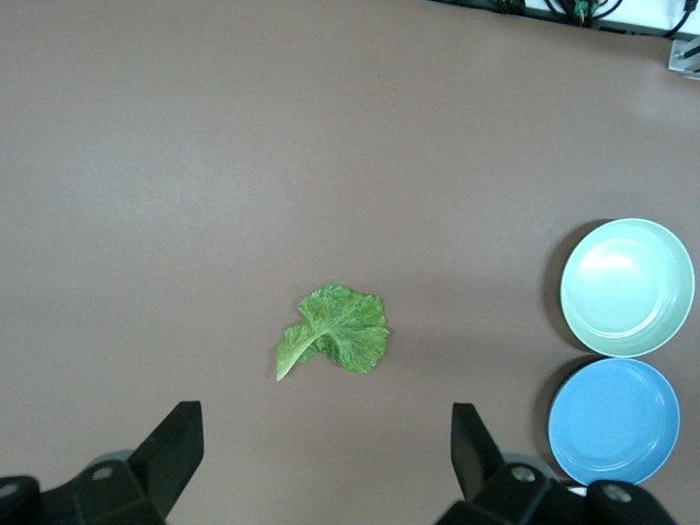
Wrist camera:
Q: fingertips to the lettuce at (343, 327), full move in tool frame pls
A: 3 mm to the left, 57 mm down and 414 mm forward
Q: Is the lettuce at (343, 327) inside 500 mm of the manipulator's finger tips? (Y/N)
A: Y
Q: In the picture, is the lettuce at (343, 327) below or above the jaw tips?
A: above
